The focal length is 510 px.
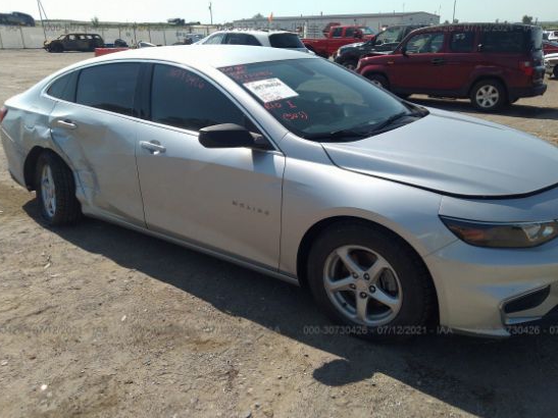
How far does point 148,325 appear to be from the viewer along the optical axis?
3189mm

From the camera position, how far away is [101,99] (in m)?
4.03

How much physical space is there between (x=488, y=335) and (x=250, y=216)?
1.48 metres

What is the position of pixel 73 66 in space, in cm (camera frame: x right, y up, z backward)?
(-178, 124, -449)

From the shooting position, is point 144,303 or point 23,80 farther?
point 23,80

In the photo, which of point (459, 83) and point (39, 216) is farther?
point (459, 83)

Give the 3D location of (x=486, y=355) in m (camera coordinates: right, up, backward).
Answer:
(1.14, -0.81, -2.77)

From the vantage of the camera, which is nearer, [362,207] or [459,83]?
[362,207]

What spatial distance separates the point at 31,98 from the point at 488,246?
13.5 feet

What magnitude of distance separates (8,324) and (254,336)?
1.56 m

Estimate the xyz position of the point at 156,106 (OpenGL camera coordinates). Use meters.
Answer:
(-0.87, 0.73, -3.63)

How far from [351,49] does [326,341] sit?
15.7 meters

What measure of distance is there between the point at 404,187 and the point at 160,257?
88.2 inches

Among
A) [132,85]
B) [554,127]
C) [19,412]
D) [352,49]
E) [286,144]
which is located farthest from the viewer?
[352,49]

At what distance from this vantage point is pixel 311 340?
2.98 m

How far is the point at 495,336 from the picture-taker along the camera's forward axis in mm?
2450

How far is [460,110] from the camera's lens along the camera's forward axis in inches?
446

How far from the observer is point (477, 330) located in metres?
2.47

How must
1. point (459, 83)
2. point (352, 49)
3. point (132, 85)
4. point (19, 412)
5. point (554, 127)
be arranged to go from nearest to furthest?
point (19, 412)
point (132, 85)
point (554, 127)
point (459, 83)
point (352, 49)

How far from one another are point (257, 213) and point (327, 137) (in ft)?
2.05

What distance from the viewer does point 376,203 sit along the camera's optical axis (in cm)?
257

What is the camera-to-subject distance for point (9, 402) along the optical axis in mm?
2594

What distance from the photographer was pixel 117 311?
11.0 ft
